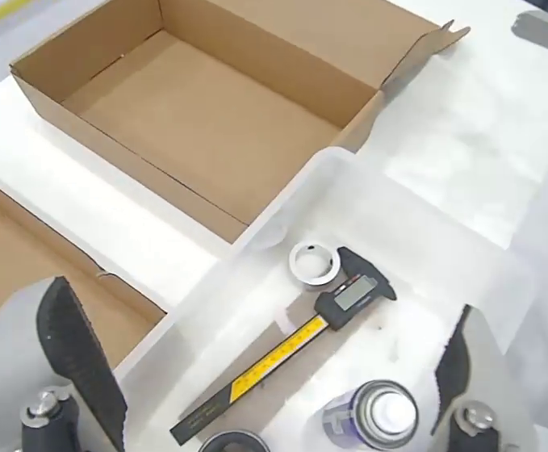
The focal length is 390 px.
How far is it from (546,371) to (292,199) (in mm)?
1159

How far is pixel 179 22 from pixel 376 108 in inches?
11.08

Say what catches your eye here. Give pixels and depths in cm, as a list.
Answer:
- caliper (286, 350): 32.5 cm
- spray can (374, 415): 21.5 cm

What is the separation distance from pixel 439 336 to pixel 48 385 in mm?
344

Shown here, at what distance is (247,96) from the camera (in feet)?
1.643

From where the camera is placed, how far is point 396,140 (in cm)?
48.1

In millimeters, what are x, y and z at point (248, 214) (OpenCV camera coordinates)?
(-27, -11, 410)

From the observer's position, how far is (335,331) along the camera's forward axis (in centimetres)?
33.8

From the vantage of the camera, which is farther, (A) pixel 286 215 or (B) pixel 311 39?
(B) pixel 311 39

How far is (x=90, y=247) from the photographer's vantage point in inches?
15.03

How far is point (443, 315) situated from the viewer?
361 mm

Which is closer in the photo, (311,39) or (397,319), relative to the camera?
(397,319)

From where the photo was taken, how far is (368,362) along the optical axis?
33.2cm

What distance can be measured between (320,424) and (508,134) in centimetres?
42.9

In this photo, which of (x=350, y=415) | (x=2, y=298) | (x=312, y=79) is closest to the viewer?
(x=350, y=415)

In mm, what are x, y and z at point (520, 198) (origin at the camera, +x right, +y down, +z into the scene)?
(286, -33, 446)

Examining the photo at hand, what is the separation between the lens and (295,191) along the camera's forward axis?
31.3 centimetres

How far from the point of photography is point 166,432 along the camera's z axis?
0.293m
